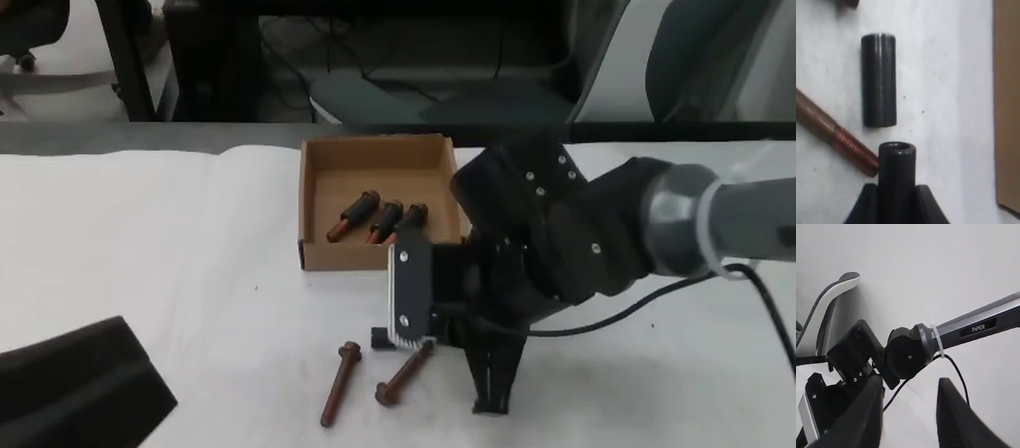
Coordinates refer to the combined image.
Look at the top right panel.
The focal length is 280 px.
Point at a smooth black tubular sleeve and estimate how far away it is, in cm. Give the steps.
Pixel: (895, 161)
Endpoints: (878, 194), (914, 195)
Size in the image = √((914 − 878)² + (195 − 194)²) = 36 px
True size ≈ 1.5 cm
Distance = focal length × true size ÷ size in the image = 280 × 1.5 ÷ 36 = 11.7 cm
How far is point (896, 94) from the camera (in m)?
0.168
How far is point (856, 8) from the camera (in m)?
0.150
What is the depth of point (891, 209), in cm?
11.1
